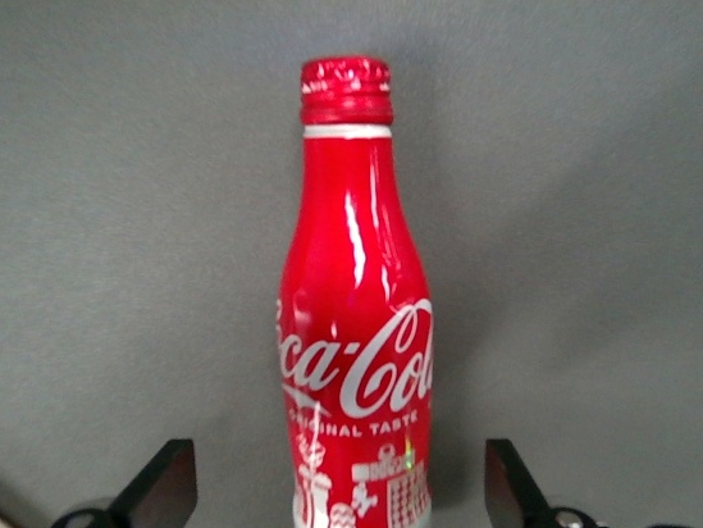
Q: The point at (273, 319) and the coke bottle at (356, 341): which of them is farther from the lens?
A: the point at (273, 319)
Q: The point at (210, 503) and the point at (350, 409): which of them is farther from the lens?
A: the point at (210, 503)
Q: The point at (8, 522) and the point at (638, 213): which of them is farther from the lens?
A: the point at (8, 522)
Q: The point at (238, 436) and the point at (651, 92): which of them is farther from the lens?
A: the point at (238, 436)
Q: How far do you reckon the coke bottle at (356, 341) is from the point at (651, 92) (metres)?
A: about 0.140m
